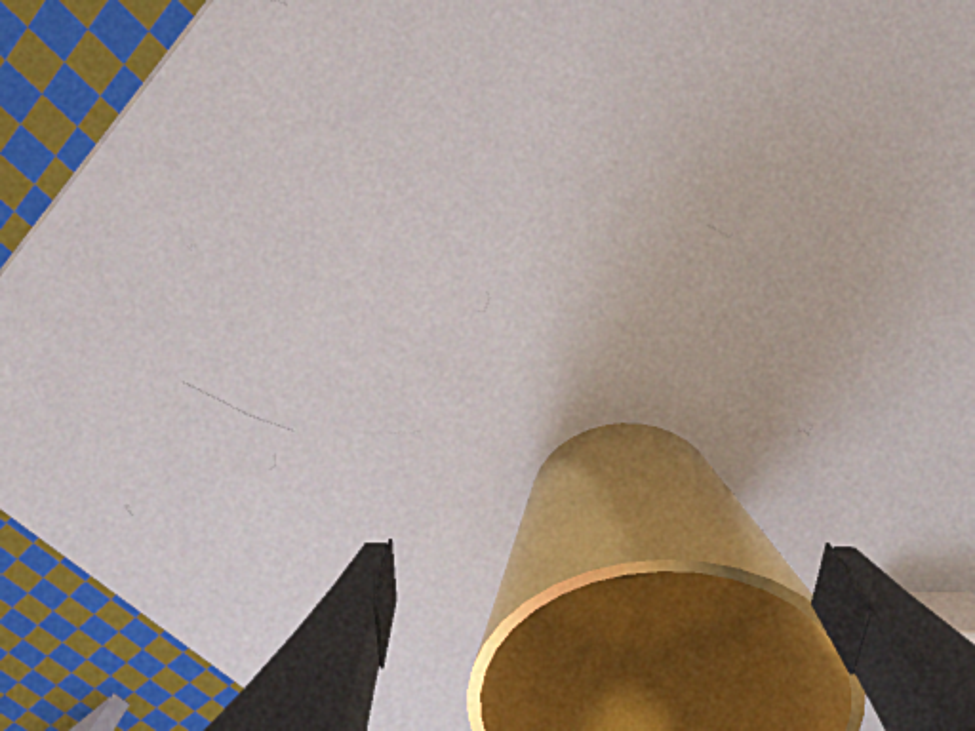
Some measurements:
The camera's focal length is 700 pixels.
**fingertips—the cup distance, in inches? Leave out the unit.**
5.1

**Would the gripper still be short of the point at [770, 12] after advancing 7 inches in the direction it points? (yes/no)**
No.

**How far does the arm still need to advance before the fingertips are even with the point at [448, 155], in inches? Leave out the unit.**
4.3

